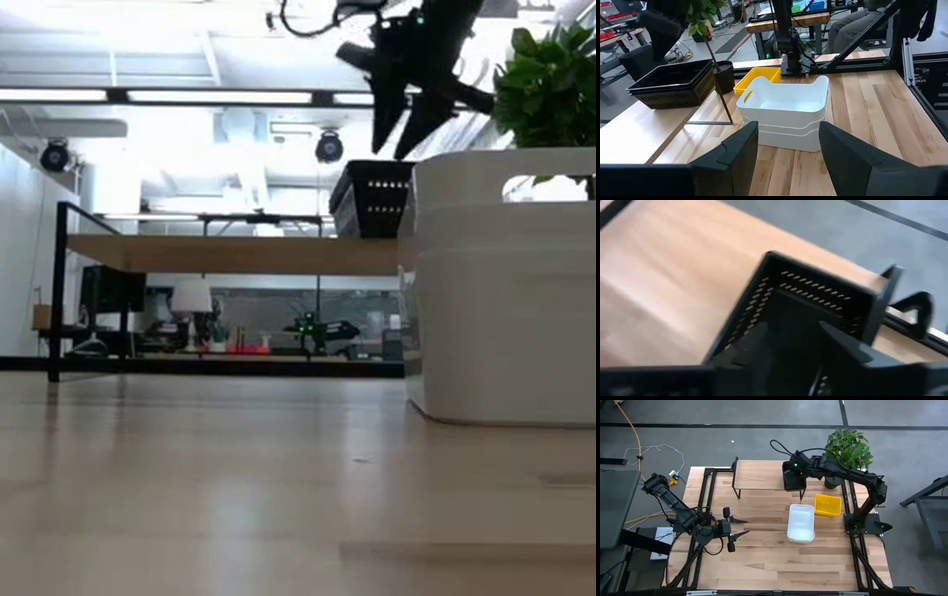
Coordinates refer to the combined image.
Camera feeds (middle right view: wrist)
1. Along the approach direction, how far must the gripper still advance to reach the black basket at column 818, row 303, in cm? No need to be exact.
10 cm.
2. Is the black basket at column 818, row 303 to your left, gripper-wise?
Nope.
